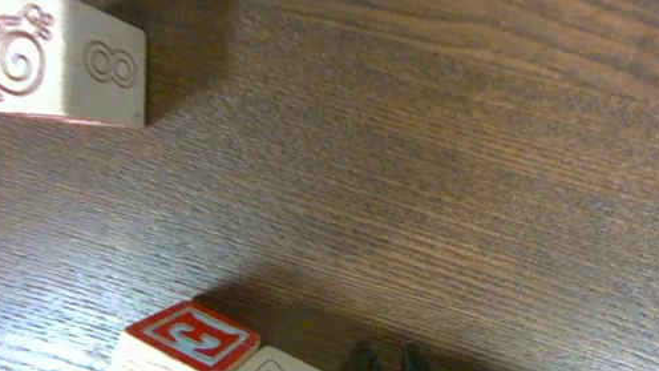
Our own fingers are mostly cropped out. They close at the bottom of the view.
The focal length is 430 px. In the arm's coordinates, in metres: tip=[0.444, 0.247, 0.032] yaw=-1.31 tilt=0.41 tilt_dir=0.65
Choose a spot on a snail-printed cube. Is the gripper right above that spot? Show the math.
Snail-printed cube: pixel (59, 65)
Going straight down, the gripper lands at: (404, 315)
Error right in the picture ≈ -0.087 m
Error up in the picture ≈ 0.070 m
Picture right, in the arm's axes = (cos(yaw), sin(yaw)) = (cos(-1.31), sin(-1.31)) = (0.258, -0.966)
Picture up, in the arm's axes = (-sin(yaw), cos(yaw)) = (0.966, 0.258)
Move = error right · picture right + error up · picture up = -0.087 · (0.258, -0.966) + 0.070 · (0.966, 0.258) = (0.045, 0.102) m
New position = tip + move = (0.444, 0.247) + (0.045, 0.102) = (0.489, 0.349) m
Length of the move = √(0.045² + 0.102²) = 0.111 m
Lined up (within 0.02 m)? 0.111 ≥ 0.02, so no
